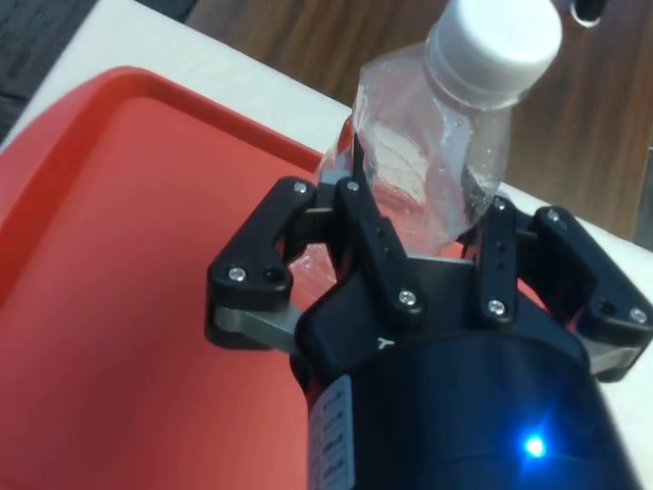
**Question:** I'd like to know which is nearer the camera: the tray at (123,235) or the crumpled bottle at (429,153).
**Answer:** The crumpled bottle, it seems.

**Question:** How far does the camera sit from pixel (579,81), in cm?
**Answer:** Roughly 55.8 centimeters from the viewpoint.

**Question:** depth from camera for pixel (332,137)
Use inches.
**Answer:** 17.7 inches from the camera.

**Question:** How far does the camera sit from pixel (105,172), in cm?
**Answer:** I'd estimate 39.4 centimeters.

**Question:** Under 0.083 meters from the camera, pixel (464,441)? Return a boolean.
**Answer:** False

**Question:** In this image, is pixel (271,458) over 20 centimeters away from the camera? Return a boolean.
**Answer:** True

